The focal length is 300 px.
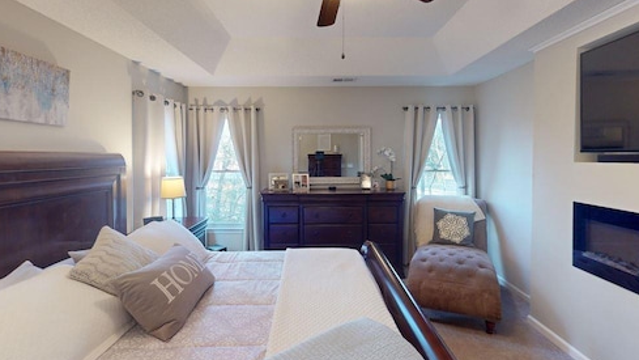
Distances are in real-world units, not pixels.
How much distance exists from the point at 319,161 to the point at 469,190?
6.52 feet

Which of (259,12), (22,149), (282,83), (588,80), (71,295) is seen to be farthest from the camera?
(282,83)

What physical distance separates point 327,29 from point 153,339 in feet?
9.22

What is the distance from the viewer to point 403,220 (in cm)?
368

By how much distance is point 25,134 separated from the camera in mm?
1669

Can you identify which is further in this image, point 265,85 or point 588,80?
point 265,85

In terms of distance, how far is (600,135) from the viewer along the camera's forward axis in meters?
1.99

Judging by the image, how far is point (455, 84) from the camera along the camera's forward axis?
12.6 ft

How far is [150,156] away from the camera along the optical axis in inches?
116

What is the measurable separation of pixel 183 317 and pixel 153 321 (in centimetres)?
13

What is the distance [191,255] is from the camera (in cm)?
181

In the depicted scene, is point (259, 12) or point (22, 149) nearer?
point (22, 149)

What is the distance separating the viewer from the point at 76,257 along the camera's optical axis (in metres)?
1.69

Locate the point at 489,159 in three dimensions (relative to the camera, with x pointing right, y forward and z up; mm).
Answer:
(2101, 3705, 271)

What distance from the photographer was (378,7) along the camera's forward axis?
249cm

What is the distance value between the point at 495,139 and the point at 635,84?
1823mm

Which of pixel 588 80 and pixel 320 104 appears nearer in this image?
pixel 588 80

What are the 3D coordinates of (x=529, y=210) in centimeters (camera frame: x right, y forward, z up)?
(210, 302, -29)

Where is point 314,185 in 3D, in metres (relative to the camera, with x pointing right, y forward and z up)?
(-0.07, 4.00, -0.05)

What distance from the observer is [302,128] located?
3.96m

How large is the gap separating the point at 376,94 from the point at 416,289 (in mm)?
2438

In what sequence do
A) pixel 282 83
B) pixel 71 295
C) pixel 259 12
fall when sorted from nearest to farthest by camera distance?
pixel 71 295 → pixel 259 12 → pixel 282 83

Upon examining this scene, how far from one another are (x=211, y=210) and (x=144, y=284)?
8.90 feet
